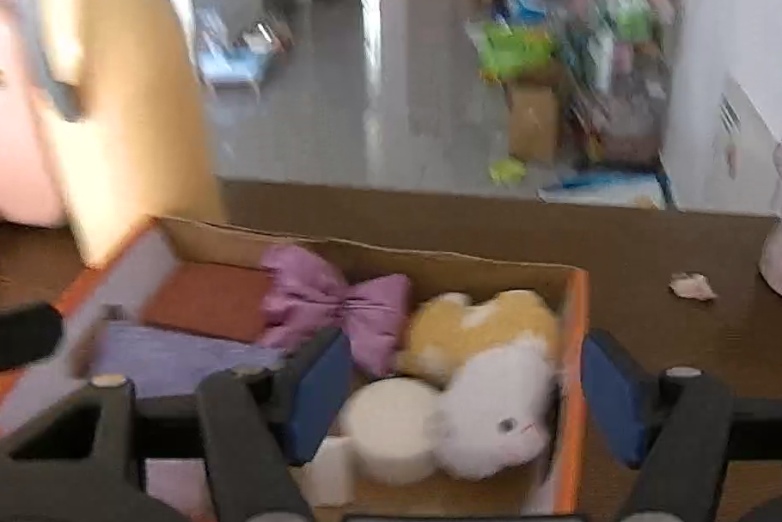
**How do I get the plush toy at (449, 332) to the location of the white toy at (487, 426)? Answer in camera directions: left/right, up/down, forward/back. (Unit: inches) Use signs: + is right and down and forward.**
[0.8, 1.4, -2.6]

**Is the white toy at (487, 426) over 4 inches wide? (yes/no)**
no

